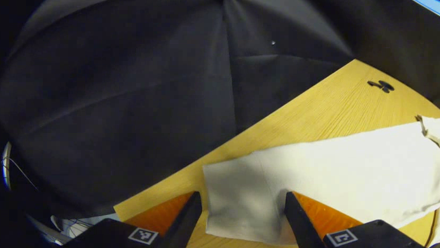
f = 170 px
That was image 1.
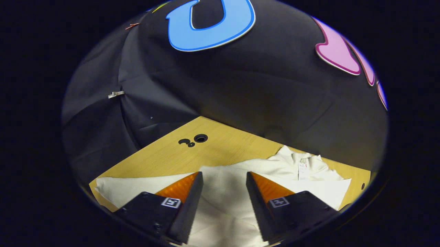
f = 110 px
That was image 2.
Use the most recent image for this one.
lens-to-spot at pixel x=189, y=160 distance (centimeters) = 30.4
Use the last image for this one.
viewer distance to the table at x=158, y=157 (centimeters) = 30.8
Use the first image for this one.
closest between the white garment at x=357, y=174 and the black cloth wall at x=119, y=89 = white garment
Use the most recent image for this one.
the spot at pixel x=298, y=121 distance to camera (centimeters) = 23.8
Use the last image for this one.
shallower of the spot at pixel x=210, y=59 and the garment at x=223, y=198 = garment at x=223, y=198
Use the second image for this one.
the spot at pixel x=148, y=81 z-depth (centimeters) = 41.3
